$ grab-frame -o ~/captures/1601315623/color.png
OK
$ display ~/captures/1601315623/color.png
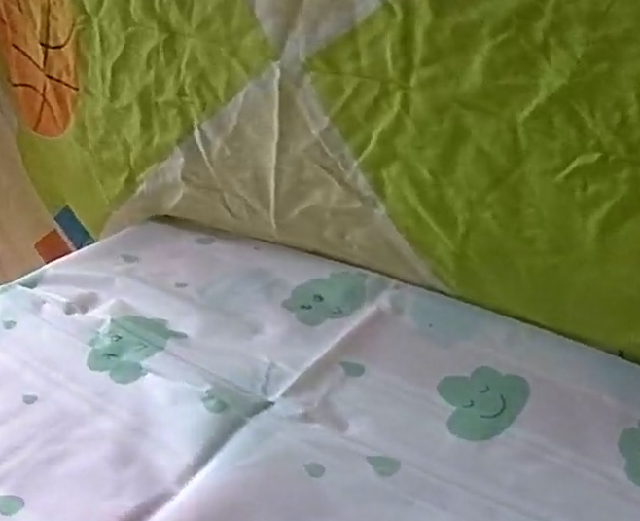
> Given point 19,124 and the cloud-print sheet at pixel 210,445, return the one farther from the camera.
point 19,124
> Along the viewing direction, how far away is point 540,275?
316 millimetres
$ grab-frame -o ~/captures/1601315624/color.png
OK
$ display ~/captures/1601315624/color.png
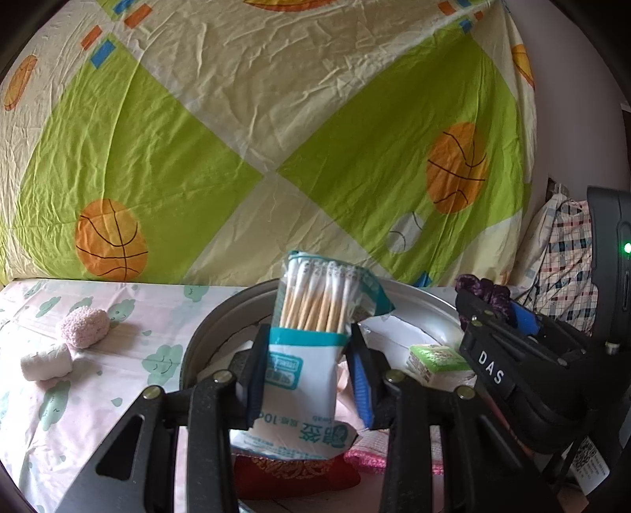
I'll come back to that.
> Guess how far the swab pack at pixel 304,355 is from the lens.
95 millimetres
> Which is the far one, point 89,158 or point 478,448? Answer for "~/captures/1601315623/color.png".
point 89,158
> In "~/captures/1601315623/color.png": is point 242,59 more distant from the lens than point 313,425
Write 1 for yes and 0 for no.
1
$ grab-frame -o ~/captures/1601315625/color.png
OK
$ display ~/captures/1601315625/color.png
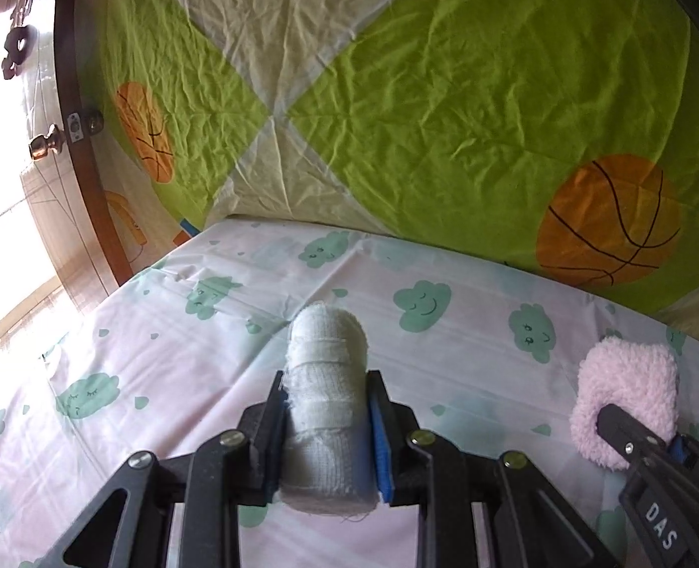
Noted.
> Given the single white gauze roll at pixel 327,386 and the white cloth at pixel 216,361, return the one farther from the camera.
the white cloth
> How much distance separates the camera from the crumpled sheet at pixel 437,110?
201 millimetres
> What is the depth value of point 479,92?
178 millimetres
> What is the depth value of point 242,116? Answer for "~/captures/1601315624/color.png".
232 millimetres
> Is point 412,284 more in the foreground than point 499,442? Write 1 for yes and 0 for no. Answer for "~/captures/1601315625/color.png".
0
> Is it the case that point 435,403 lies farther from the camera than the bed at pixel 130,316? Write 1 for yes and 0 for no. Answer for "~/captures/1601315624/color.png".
0
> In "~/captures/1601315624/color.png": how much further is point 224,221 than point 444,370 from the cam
141 millimetres
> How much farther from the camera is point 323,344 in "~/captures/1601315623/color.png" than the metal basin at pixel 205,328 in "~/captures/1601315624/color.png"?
141 millimetres
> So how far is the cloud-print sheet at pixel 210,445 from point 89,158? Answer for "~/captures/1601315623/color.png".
296 millimetres
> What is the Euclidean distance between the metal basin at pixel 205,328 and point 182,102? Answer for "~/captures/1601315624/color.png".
253 millimetres
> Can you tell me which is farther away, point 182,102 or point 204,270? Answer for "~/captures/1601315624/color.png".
point 204,270
